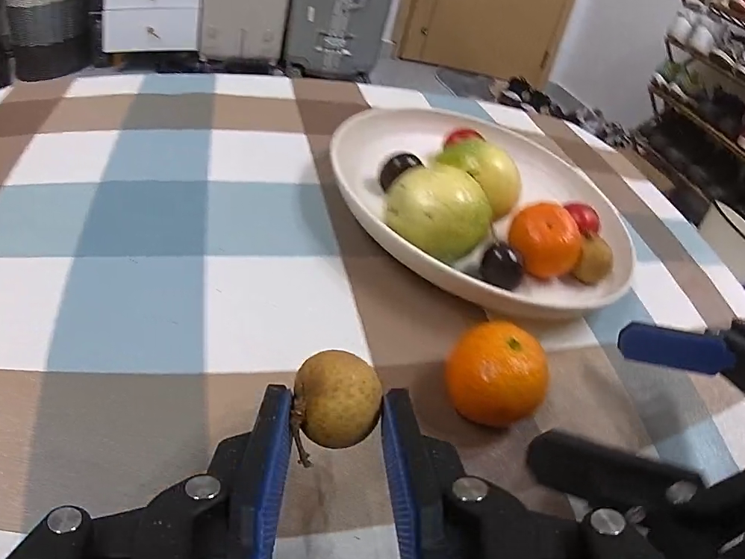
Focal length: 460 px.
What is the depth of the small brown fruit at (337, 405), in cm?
12.1
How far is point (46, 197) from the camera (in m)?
0.217
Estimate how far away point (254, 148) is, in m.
0.286
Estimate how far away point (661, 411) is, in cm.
18.7
